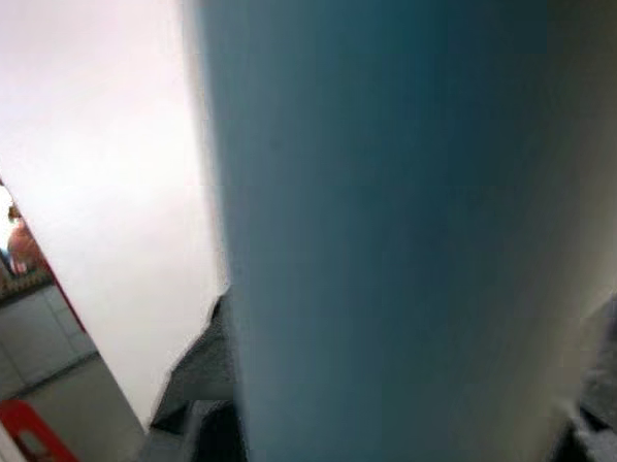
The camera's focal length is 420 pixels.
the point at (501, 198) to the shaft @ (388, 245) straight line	1.2 cm
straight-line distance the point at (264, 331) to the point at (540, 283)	3.4 cm
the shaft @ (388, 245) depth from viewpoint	4.4 cm
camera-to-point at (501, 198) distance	4.1 cm
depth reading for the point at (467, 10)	3.5 cm
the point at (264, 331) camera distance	5.5 cm
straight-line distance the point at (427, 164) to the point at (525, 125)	0.9 cm
